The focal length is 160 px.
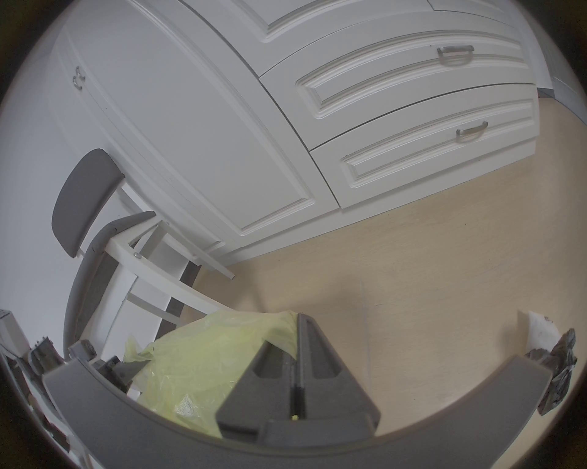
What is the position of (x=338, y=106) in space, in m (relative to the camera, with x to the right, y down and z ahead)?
(0.086, -0.245, 0.246)

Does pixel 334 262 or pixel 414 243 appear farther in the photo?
pixel 334 262

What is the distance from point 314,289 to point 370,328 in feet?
0.59

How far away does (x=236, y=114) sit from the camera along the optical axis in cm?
27.3

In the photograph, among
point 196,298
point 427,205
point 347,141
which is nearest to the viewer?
point 196,298

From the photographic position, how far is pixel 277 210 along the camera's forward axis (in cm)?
46.4

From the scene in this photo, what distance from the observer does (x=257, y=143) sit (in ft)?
1.05

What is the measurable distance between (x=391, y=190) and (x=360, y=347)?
381 mm

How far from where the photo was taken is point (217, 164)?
36.5cm

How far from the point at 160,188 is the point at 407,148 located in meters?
0.72

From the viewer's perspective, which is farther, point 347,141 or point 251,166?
point 251,166

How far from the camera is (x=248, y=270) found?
64.8cm

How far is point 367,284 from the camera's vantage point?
339 millimetres

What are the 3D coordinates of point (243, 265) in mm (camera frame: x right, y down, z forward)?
(-224, 138, 693)

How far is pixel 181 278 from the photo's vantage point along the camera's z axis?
0.85 meters

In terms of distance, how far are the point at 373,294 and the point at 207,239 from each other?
618 mm

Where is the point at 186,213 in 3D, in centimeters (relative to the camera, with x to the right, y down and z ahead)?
(-38.9, -7.5, 50.8)

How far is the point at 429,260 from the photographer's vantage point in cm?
27.9

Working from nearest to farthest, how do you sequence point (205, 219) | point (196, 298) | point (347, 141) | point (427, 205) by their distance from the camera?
point (196, 298)
point (347, 141)
point (427, 205)
point (205, 219)

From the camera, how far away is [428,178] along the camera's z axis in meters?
0.32

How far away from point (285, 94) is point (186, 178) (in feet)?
1.16

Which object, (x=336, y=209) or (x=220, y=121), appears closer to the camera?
(x=220, y=121)

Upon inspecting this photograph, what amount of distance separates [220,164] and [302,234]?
33.1 centimetres
